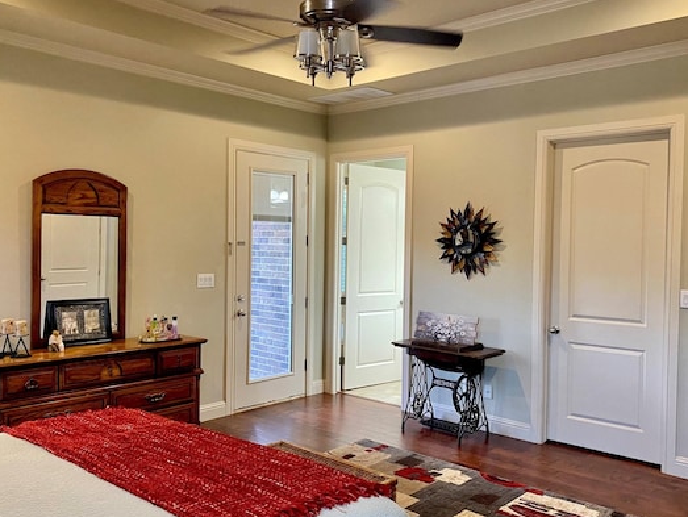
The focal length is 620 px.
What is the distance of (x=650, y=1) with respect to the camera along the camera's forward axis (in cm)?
351

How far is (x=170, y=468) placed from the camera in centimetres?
212

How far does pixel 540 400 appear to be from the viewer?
180 inches

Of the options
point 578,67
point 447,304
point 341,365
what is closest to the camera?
point 578,67

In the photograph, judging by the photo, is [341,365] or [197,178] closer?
[197,178]

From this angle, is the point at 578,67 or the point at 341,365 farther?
the point at 341,365

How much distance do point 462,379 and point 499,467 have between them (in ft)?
2.58

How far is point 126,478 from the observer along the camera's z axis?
202 centimetres

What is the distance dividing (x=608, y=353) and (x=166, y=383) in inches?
121

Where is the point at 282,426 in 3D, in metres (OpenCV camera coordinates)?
(-0.49, 1.33, 4.93)

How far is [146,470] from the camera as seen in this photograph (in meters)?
2.11

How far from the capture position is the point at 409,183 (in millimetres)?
5344

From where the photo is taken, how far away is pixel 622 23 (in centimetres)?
362

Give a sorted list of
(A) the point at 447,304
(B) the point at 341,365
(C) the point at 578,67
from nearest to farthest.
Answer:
(C) the point at 578,67 → (A) the point at 447,304 → (B) the point at 341,365

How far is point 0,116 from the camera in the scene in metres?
3.89

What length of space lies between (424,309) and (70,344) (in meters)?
2.73

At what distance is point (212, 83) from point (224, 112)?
0.25m

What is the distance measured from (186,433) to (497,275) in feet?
9.70

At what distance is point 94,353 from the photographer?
389 centimetres

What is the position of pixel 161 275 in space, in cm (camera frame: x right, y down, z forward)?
(-139, 13, 475)

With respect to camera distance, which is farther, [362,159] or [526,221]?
[362,159]

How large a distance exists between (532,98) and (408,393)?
2.60m

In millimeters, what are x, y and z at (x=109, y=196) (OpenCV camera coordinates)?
(-1643, -435, 4384)
